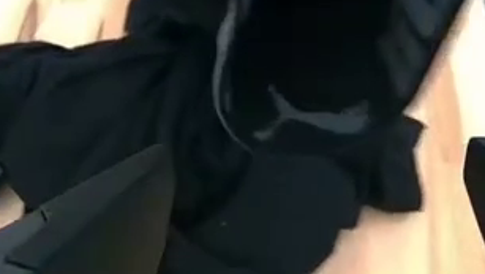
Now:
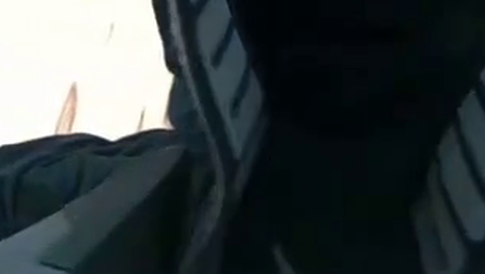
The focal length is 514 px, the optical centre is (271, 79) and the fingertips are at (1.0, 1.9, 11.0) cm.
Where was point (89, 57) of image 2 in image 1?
out of view
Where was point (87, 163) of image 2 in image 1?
[44, 65]
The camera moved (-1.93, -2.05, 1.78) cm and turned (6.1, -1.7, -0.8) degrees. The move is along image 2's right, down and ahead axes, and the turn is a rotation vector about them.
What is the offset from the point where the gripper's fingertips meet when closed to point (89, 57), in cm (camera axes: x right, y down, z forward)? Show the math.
Same point in image 1: out of view, so can't triangulate
Estimated depth ≈ 32.1 cm
Right of the camera = (x − centre x) × depth ÷ focal length = (89 − 271) × 32.1 ÷ 514 = -11.4 cm
Down from the camera = (y − centre y) × depth ÷ focal length = (57 − 79) × 32.1 ÷ 514 = -1.4 cm
From the fingertips = (right, down, depth) − fingertips = (-11.4, -1.4, 32.1) − (1.0, 1.9, 11.0) = (-12.4, -3.3, 21.1) cm
Would closing now pinch that exact spot? no
